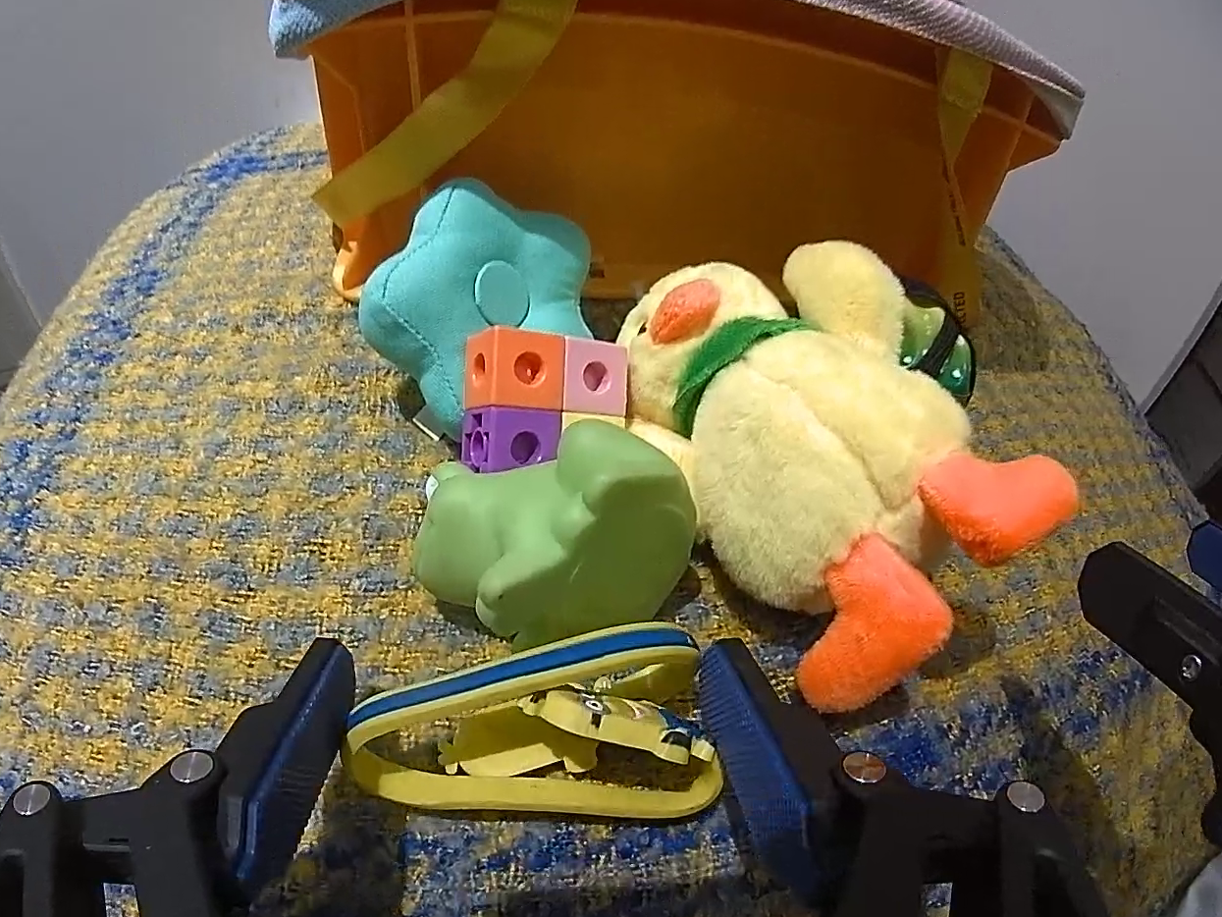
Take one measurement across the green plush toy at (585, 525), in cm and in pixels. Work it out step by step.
Real span: about 6.2 cm
Opposite edges: (412, 567), (691, 501)
Apparent span = sqrt((691 - 412)^2 + (567 - 501)^2) = 287 px
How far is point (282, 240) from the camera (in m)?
0.25
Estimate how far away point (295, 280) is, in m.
0.22
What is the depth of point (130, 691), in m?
0.12
